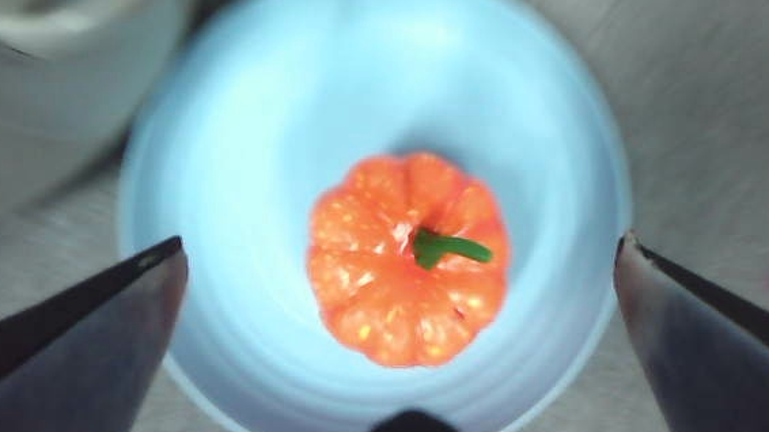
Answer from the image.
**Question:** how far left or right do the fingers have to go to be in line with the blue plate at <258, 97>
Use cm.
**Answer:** Left by 6.5 centimeters

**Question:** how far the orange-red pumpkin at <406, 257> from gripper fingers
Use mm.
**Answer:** 78 millimeters

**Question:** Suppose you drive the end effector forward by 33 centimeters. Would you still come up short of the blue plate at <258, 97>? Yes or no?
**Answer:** No

